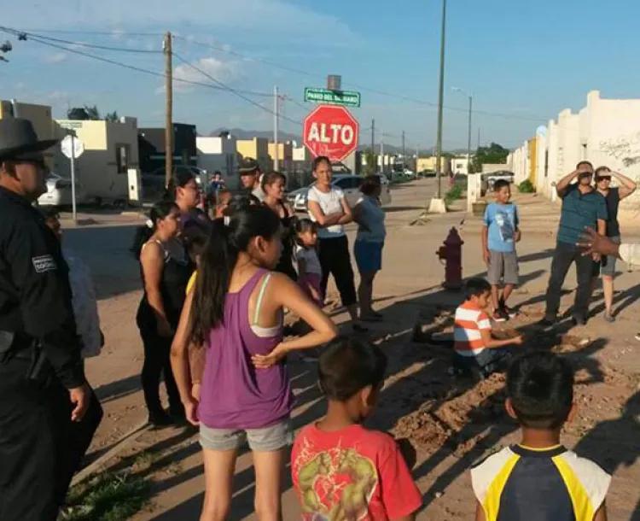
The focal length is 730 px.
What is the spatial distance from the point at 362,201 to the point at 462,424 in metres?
3.38

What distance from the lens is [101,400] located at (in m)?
6.24

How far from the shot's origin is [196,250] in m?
5.33

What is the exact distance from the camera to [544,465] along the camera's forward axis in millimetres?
2320

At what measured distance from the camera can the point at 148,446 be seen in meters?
5.08

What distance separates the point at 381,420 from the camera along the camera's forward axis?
560 cm

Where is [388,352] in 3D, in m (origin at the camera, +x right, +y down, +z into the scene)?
(0.70, 0.94, 7.48)

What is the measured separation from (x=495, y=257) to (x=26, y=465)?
6755mm

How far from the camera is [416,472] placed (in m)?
4.69

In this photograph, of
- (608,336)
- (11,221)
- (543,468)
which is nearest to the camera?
(543,468)

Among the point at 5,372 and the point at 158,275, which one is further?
the point at 158,275

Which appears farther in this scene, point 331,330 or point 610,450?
point 610,450

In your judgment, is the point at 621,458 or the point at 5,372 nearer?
the point at 5,372

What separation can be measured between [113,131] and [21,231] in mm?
36839

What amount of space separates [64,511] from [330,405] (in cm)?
235

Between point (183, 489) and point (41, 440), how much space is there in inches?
62.9

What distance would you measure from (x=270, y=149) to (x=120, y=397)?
64.9 m

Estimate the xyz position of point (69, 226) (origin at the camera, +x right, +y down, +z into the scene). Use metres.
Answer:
(-7.91, -1.06, 23.06)

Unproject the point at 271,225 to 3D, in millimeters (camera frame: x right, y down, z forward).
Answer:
(-207, -148, 3131)

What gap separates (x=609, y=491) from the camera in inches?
170

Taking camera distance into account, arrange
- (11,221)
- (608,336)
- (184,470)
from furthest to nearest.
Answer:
(608,336) → (184,470) → (11,221)

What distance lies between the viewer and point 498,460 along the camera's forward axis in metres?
2.38

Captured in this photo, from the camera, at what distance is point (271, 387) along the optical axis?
3100 millimetres
